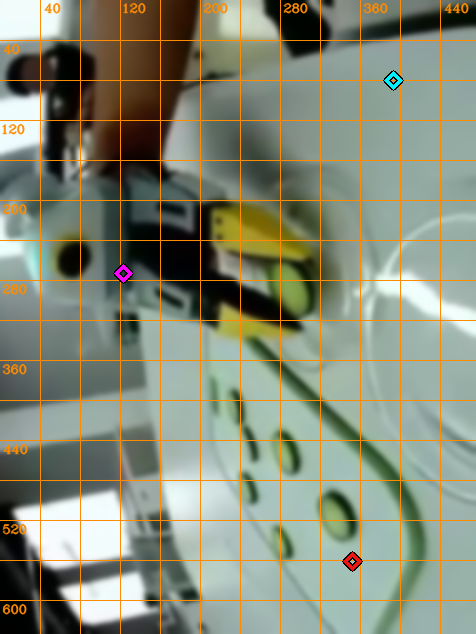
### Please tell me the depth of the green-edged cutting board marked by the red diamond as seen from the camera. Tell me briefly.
Around 23.4 centimetres.

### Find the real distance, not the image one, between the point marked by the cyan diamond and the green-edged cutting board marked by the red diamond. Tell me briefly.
Somewhere around 26.5 centimetres.

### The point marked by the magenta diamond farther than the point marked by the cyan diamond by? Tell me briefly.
12.0 centimetres, approximately.

